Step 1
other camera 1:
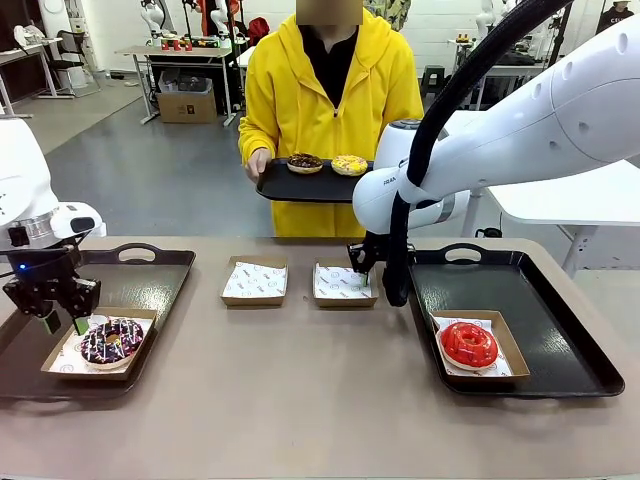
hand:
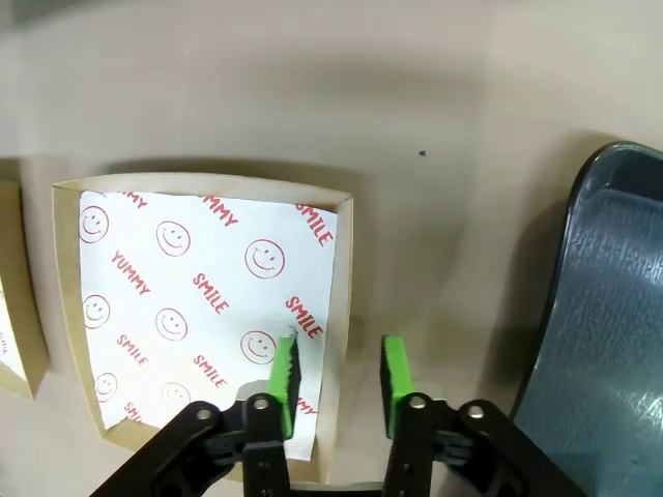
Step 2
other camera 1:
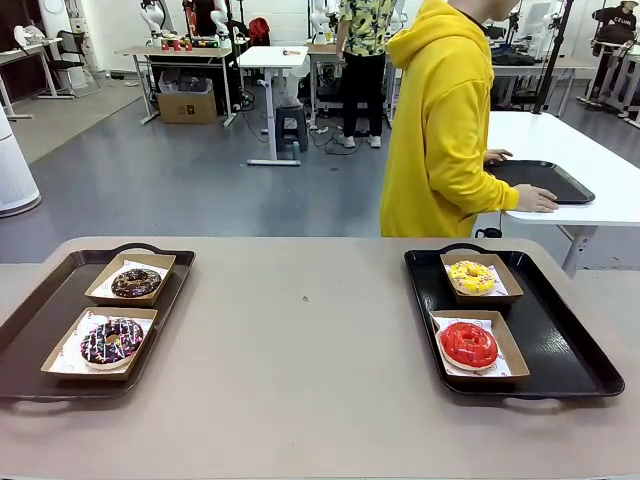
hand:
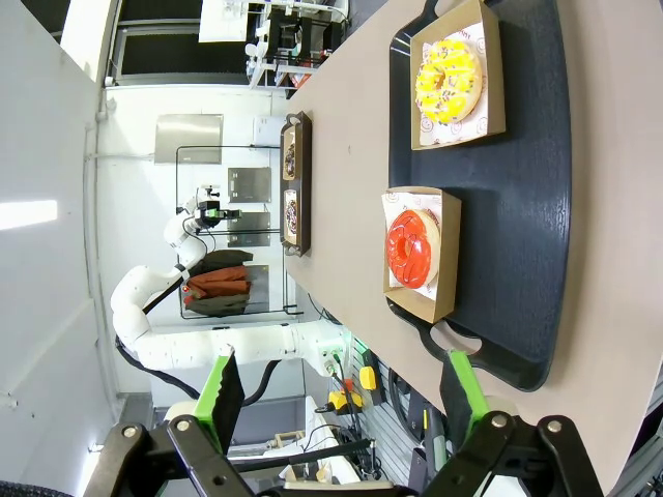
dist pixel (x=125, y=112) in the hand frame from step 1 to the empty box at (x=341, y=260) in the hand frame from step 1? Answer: 12.3 cm
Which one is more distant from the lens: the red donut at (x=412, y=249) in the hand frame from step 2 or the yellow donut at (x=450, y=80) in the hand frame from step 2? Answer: the red donut
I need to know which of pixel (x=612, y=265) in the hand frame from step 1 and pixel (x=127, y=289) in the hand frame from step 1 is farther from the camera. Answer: pixel (x=127, y=289) in the hand frame from step 1
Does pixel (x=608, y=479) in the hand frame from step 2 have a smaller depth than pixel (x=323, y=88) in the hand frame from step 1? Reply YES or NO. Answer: NO
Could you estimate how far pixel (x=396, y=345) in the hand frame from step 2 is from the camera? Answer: 56.2 cm
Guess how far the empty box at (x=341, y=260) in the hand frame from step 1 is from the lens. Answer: 15.2 cm
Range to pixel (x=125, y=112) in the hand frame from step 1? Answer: 15.1 cm
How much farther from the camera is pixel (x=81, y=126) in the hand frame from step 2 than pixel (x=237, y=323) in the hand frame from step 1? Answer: 296.5 cm
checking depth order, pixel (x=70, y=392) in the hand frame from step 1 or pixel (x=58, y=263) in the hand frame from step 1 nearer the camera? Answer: pixel (x=58, y=263) in the hand frame from step 1
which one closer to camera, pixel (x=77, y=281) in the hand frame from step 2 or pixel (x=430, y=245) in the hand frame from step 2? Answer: pixel (x=430, y=245) in the hand frame from step 2
